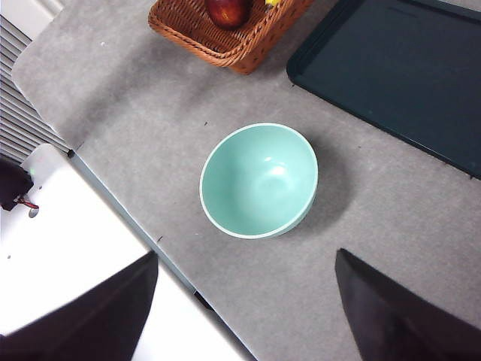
Looking at the fingertips, which is closer: the plum or the teal bowl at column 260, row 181?
teal bowl
